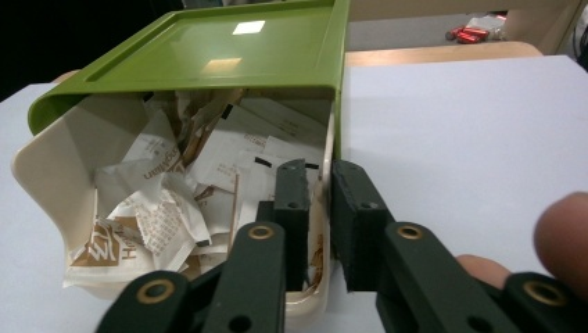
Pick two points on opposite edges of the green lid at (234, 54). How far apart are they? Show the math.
True size ≈ 14.0 cm
Opposite edges: (70, 77), (345, 39)
Size in pixels = √((345 - 70)² + (77 - 39)²) = 278 px
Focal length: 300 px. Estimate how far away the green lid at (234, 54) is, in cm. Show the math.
Depth = focal length · true size / size in pixels = 300 · 14.0 / 278 = 15.1 cm
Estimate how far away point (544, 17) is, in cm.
147.2
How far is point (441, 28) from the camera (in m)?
2.042
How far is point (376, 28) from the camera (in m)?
2.205
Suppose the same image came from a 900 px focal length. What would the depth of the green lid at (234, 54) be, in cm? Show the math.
Depth = focal length · true size / size in pixels = 900 · 14.0 / 278 = 45.3 cm
